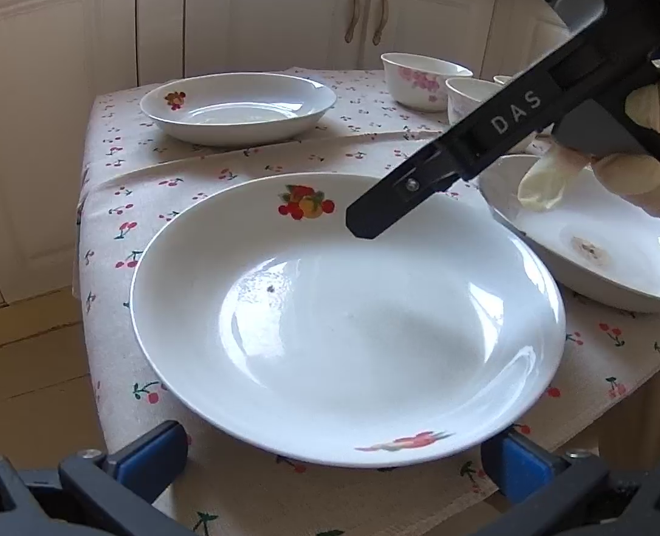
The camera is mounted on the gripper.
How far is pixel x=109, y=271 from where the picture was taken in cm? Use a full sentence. From the viewpoint of this photo, pixel x=109, y=271 is 22.4 centimeters away.
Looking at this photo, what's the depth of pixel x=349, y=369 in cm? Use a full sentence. Pixel x=349, y=369 is at a depth of 17.7 centimeters.
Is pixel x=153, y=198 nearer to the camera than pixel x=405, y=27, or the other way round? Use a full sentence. Of pixel x=405, y=27 and pixel x=153, y=198, nearest the camera position is pixel x=153, y=198.
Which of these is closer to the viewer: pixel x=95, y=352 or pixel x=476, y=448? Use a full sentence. Comparing how far pixel x=95, y=352 and pixel x=476, y=448 are from the camera, the nearer is pixel x=476, y=448.
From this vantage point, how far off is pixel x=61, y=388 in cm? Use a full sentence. The camera is separated from pixel x=61, y=388 by 79.0 centimeters.
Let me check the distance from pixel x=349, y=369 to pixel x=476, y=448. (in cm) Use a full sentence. The distance from pixel x=349, y=369 to pixel x=476, y=448 is 5.9 centimeters.
